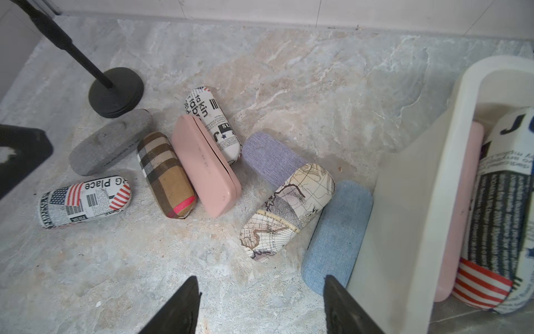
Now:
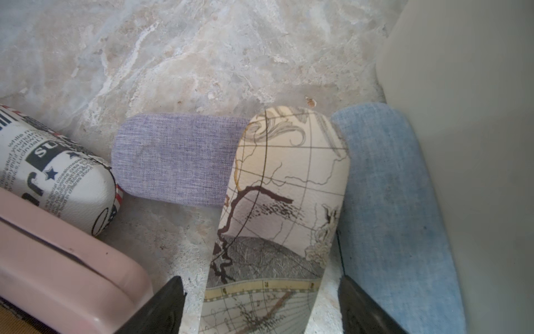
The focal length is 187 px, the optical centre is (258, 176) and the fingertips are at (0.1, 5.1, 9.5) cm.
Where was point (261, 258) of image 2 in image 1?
[284, 210]
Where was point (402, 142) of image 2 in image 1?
[362, 208]
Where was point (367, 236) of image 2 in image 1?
[325, 231]
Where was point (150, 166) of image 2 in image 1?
[258, 155]
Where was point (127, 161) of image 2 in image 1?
[251, 147]
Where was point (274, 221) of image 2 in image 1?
[295, 200]
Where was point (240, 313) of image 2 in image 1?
[266, 224]
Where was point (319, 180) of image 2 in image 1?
[317, 196]
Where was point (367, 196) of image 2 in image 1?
[334, 218]
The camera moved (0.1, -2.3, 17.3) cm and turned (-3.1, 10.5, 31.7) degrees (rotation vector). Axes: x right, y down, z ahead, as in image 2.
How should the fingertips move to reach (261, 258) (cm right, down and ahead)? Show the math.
Same point in image 1: (284, 210)
Lens distortion: small
Corrected for the turn = (284, 210) rotated by (3.1, -10.5, -31.7) degrees = (262, 191)
Disparity in y = 191 - 258 = -67 px
Pixels from centre = 191 - 176 = 15 px
Depth = (focal length * move down - pixels from centre * move ahead) / disparity = (187 * (-2.3) - 15 * 17.3) / (-67) = (-430.1 - 259.5) / (-67) = -689.6 / (-67) = 10.3 cm
Right of the camera ≈ 0.1 cm
Down from the camera ≈ 4.2 cm
Offset = (right, down, depth) - fingertips = (0.1, 4.2, 10.3) - (0.1, 5.1, 9.5) = (0.0, -0.9, 0.8) cm
Between the fingers? maybe
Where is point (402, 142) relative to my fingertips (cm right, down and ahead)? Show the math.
Same point in image 1: (362, 208)
Lens distortion: small
Corrected for the turn = (362, 208) rotated by (3.1, -10.5, -31.7) degrees = (321, 150)
Disparity in x = 321 - 402 = -81 px
Pixels from centre = 321 - 258 = 63 px
Depth = (focal length * move right - pixels from centre * move ahead) / disparity = (187 * 0.1 - 63 * 17.3) / (-81) = (18.7 - 1089.9) / (-81) = -1071.2 / (-81) = 13.2 cm
Right of the camera = (x - centre x) * depth / focal length = (402 - 258) * 13.2 / 187 = 10.2 cm
Down from the camera = (y - centre y) * depth / focal length = (142 - 176) * 13.2 / 187 = -2.4 cm
Offset = (right, down, depth) - fingertips = (10.2, -2.4, 13.2) - (0.1, 5.1, 9.5) = (10.1, -7.5, 3.7) cm
Between the fingers? no
